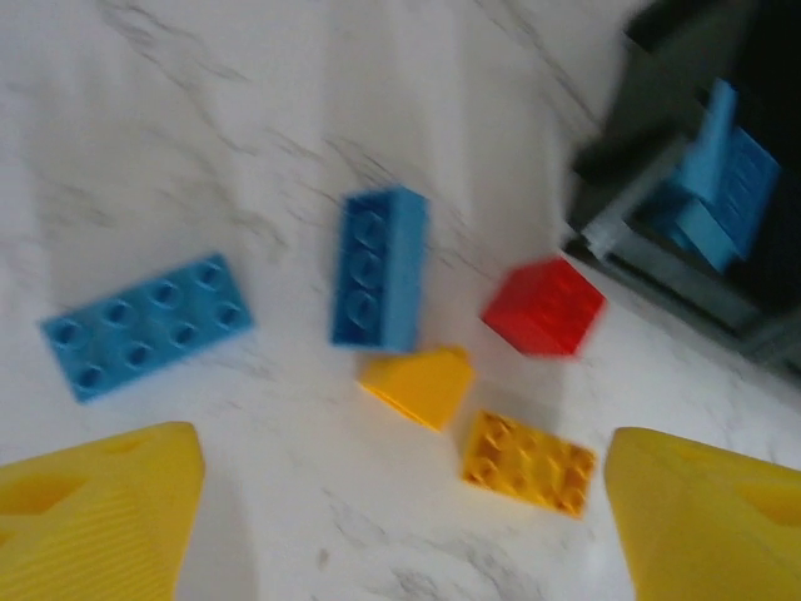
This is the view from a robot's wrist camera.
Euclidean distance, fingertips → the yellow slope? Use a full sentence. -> The yellow slope is located 0.092 metres from the end effector's fingertips.
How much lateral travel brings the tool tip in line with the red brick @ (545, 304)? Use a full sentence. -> For the fingers to line up with the red brick @ (545, 304), the hand should shift 0.056 metres to the right.
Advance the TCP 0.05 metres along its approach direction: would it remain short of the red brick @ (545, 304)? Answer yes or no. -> yes
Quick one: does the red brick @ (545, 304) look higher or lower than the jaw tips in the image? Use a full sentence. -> In the image, the red brick @ (545, 304) appears higher than the jaw tips.
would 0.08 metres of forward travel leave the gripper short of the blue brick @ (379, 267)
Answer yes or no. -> yes
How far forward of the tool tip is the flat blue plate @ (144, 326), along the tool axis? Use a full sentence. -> The flat blue plate lies ahead of the gripper tips, along the gripper axis, by 0.071 metres.
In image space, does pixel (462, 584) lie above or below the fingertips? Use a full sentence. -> Pixel (462, 584) appears below the fingertips in the frame.
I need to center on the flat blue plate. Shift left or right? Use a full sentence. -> Relative to my fingers, the flat blue plate is on my left.
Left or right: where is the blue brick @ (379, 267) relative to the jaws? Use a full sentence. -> To center on the blue brick @ (379, 267), the arm must translate left.
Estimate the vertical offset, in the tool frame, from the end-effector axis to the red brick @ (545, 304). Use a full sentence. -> The up/down offset of the red brick @ (545, 304) from the tool axis, in the end effector's frame, is 0.026 metres down.
